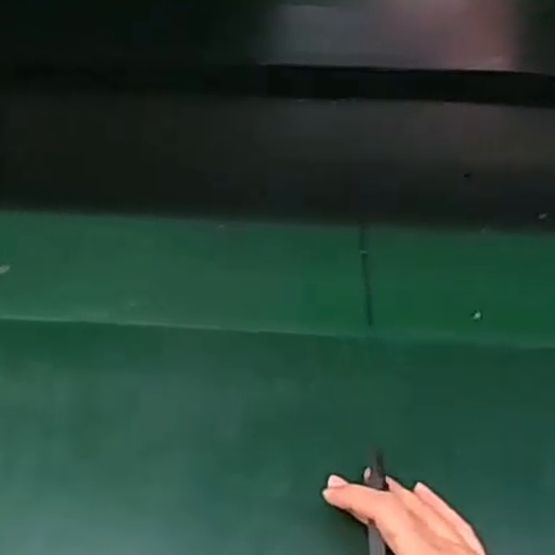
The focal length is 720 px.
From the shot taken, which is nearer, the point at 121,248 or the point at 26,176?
the point at 121,248

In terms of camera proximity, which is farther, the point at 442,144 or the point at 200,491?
the point at 442,144

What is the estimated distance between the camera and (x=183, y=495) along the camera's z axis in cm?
47.1

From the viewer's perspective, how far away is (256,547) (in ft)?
1.50

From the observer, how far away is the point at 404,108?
103.8cm

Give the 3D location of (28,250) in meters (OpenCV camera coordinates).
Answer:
(-0.208, -0.022, 0.587)

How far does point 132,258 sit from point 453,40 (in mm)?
965

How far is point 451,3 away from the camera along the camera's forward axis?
127.7cm

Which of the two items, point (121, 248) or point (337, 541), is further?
point (121, 248)

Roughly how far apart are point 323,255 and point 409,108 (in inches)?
20.79

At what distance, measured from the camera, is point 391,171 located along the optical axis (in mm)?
1037

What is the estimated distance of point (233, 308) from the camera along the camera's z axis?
0.55m

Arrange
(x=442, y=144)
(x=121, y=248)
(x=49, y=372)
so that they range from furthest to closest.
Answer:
1. (x=442, y=144)
2. (x=121, y=248)
3. (x=49, y=372)

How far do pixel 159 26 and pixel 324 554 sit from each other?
0.71m

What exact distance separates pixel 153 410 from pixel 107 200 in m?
0.49

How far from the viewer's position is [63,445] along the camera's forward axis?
0.48 metres

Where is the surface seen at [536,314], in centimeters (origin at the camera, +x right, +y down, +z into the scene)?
(21.7, 3.0, 62.3)

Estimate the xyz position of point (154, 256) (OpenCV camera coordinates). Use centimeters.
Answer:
(-10.4, -1.7, 59.6)

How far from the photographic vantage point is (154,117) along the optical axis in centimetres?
94.2

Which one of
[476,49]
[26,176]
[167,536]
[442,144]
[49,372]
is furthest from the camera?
[476,49]

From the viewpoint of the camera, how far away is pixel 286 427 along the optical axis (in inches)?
19.53

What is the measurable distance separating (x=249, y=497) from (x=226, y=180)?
1.860 feet

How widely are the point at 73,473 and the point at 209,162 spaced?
1.880 ft
